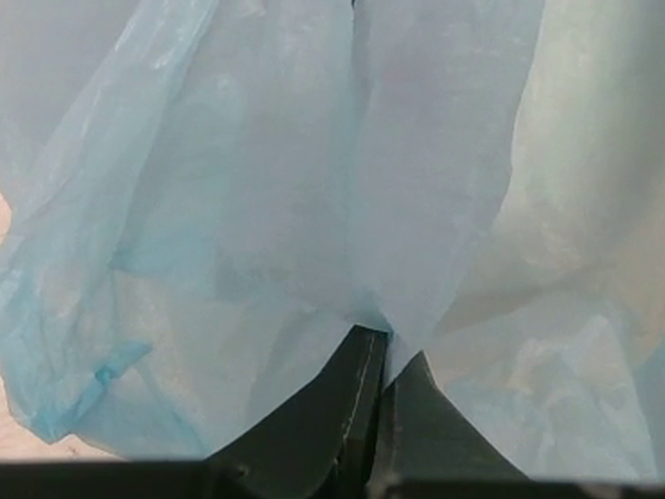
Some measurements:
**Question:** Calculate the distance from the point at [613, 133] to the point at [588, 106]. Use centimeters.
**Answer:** The distance is about 1.5 centimeters.

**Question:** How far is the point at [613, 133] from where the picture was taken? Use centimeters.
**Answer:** 26.4 centimeters, roughly.

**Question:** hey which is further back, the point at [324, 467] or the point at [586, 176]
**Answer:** The point at [586, 176] is the farther one.

